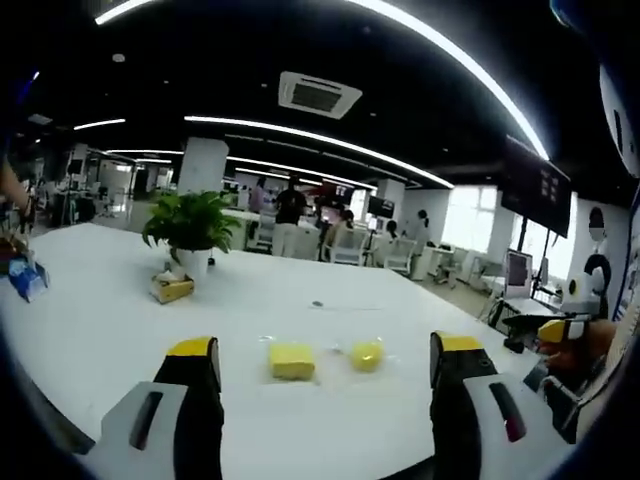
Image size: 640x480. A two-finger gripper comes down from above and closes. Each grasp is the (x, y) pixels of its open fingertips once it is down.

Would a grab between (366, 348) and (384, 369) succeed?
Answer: Yes

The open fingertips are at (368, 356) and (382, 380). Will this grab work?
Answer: No

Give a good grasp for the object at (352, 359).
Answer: [[346, 354], [382, 365]]

